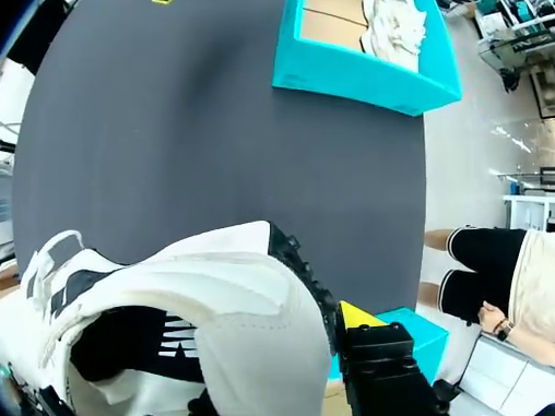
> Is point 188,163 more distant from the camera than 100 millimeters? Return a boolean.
true
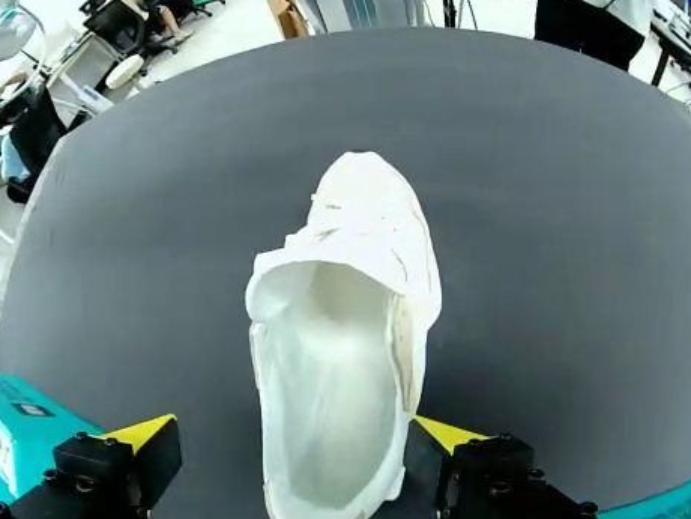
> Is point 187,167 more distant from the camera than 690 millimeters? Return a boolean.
false
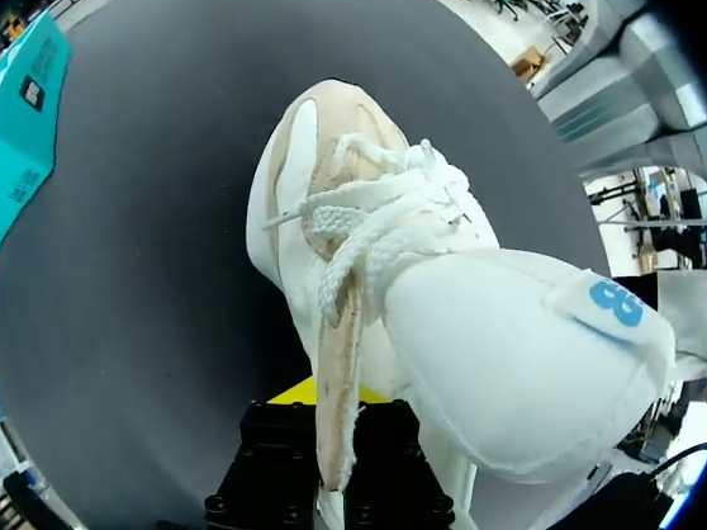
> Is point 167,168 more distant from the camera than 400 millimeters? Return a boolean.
false
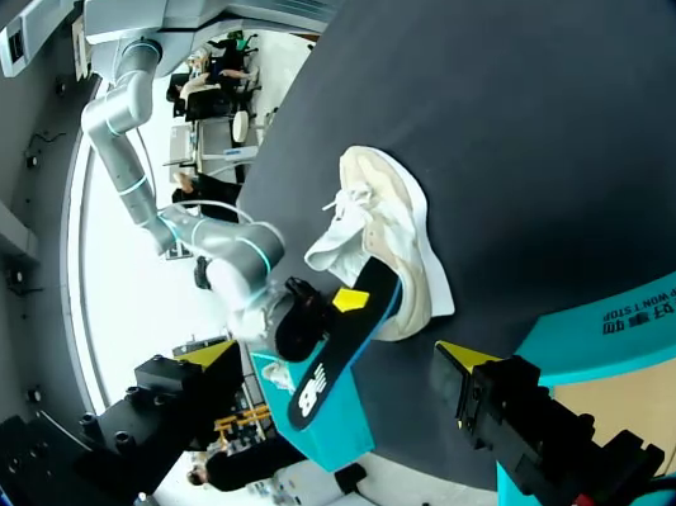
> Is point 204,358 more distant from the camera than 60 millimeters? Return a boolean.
true
